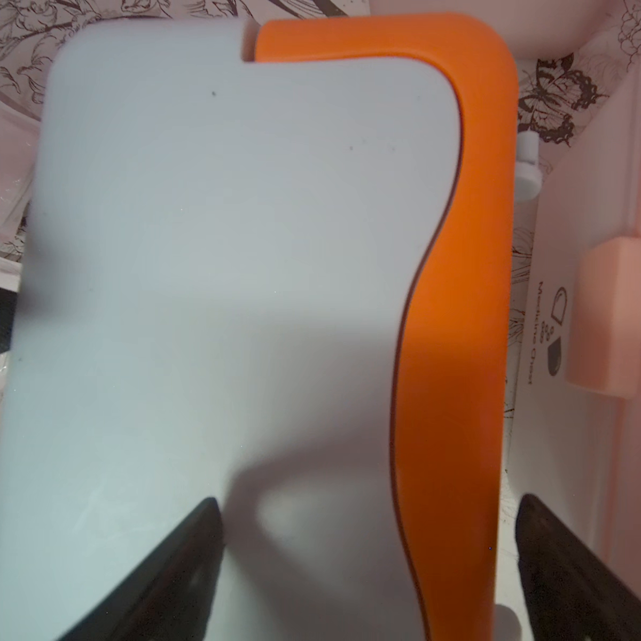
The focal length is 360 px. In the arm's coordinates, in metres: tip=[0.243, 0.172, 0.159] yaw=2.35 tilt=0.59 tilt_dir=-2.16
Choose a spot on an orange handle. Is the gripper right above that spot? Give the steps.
Orange handle: at (459, 277)
Spot straight below the gripper: (369, 519)
Offset right in the image ≈ 0.024 m
Offset up in the image ≈ 0.060 m
Image right, in the arm's axes = (cos(yaw), sin(yaw)) = (cos(2.35), sin(2.35)) = (-0.703, 0.711)
Image up, in the arm's axes = (-sin(yaw), cos(yaw)) = (-0.711, -0.703)
Move = offset right × image right + offset up × image up = 0.024 × (-0.703, 0.711) + 0.060 × (-0.711, -0.703) = (-0.060, -0.025) m
Target = tip + move = (0.243, 0.172) + (-0.060, -0.025) = (0.183, 0.147) m
Length of the move = √((-0.060)² + (-0.025)²) = 0.065 m
Lined up (within 0.02 m)? 0.065 ≥ 0.02, so no
